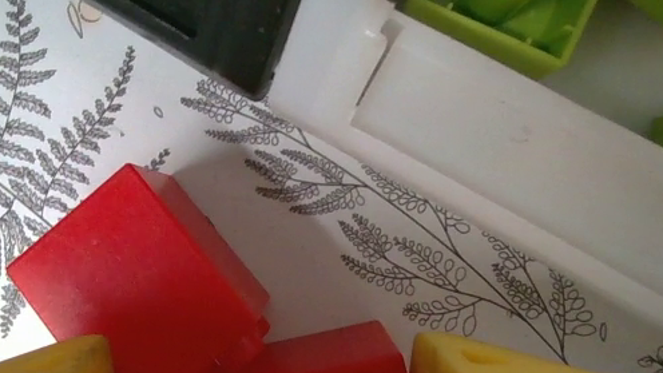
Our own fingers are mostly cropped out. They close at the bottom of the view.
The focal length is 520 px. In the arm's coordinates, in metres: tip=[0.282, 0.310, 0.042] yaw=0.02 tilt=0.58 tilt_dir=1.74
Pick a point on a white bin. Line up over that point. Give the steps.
White bin: at (493, 127)
Where the gripper would land: (263, 358)
Offset right in the picture ~ 0.039 m
Offset up in the picture ~ 0.038 m
Picture right, in the arm's axes = (cos(yaw), sin(yaw)) = (cos(0.02), sin(0.02)) = (1.000, 0.020)
Picture up, in the arm's axes = (-sin(yaw), cos(yaw)) = (-0.020, 1.000)
Move = offset right * picture right + offset up * picture up = 0.039 * (1.000, 0.020) + 0.038 * (-0.020, 1.000) = (0.038, 0.039) m
New position = tip + move = (0.282, 0.310) + (0.038, 0.039) = (0.320, 0.349) m
Distance to move = sqrt(0.038**2 + 0.039**2) = 0.054 m
Lined up before the move (within 0.02 m)? 0.054 >= 0.02, so no
